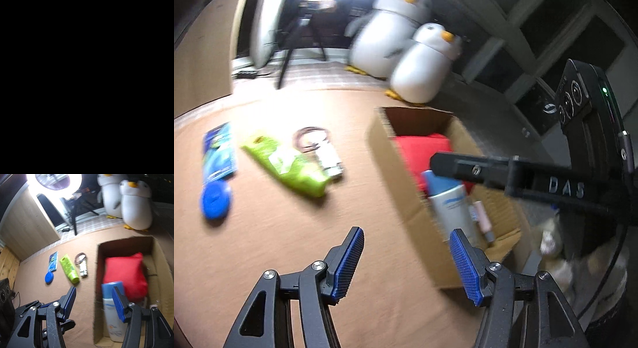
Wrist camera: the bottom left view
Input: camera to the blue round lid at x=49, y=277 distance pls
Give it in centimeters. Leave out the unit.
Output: 32.4
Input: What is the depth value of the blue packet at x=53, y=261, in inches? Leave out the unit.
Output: 14.9
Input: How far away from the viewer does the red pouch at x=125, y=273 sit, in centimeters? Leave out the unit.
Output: 16.2
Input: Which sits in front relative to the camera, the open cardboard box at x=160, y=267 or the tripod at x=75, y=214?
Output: open cardboard box
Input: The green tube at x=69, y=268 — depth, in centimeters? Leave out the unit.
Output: 29.8
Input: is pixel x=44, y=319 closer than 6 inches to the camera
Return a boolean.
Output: true
